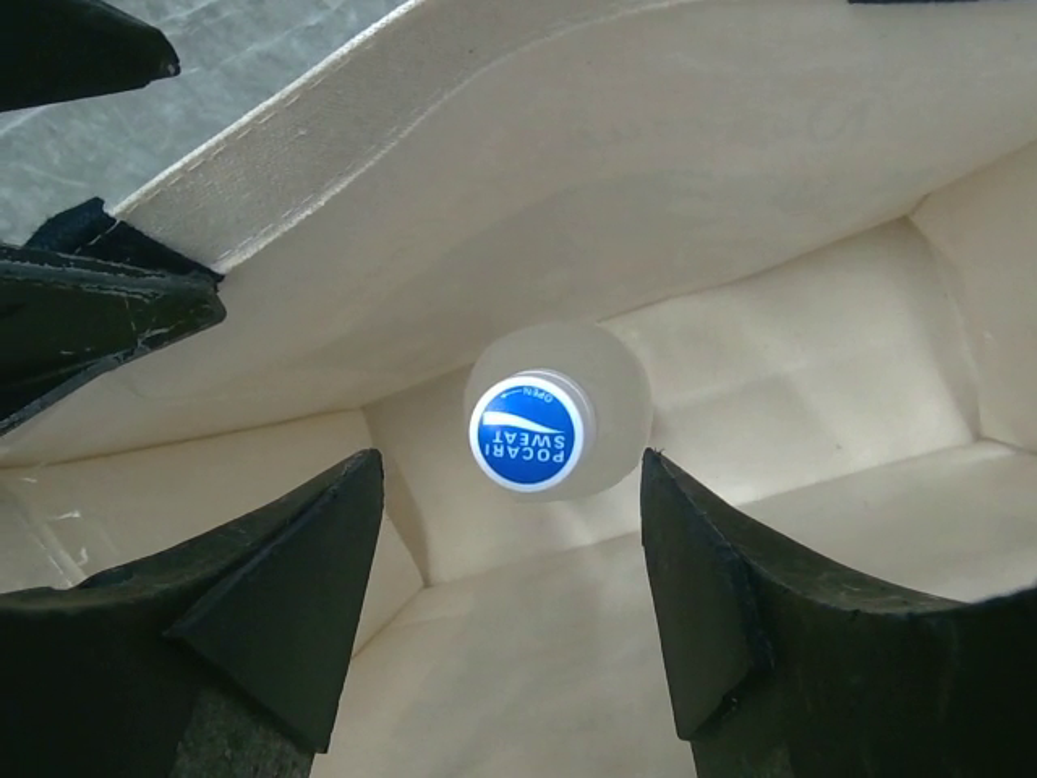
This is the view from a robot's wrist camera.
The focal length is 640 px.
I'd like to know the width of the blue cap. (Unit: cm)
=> 2.9 cm
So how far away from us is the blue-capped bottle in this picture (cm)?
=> 15.6 cm
